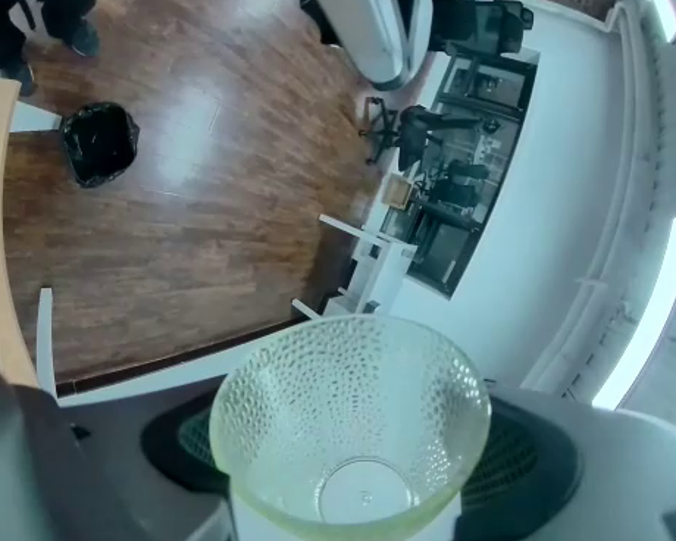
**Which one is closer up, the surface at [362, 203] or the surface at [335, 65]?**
The surface at [335, 65].

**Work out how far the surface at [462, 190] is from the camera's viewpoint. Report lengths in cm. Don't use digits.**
Two hundred thirteen centimetres.

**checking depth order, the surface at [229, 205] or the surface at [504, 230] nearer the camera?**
The surface at [229, 205].

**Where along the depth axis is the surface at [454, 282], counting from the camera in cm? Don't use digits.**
Two hundred ten centimetres.

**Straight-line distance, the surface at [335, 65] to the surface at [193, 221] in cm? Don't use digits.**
One hundred twenty-eight centimetres.

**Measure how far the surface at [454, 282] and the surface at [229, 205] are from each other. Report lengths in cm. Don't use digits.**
Two hundred nine centimetres.

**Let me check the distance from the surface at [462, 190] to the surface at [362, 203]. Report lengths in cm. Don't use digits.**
One hundred eleven centimetres.

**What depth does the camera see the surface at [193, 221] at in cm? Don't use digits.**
Ninety-four centimetres.

